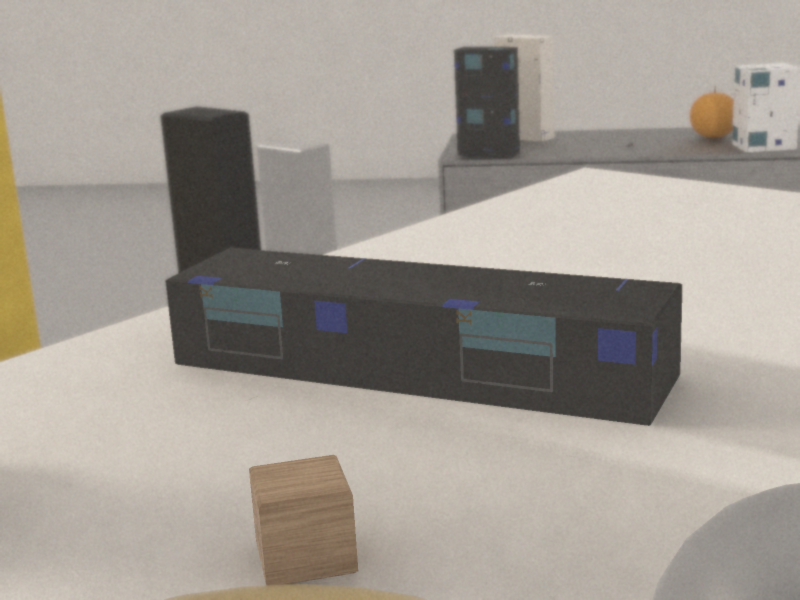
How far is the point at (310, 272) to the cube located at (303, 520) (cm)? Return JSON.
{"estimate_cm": 16.8}
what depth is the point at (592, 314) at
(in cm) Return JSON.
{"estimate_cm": 39.5}
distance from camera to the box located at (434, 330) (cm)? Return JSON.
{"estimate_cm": 41.7}
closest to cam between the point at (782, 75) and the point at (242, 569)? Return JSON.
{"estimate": "point at (242, 569)"}
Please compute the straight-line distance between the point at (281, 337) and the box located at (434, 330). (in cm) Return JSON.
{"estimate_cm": 6.4}
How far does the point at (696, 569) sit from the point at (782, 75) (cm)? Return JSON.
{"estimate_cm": 165.5}
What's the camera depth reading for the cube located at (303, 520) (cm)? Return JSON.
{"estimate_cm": 30.6}
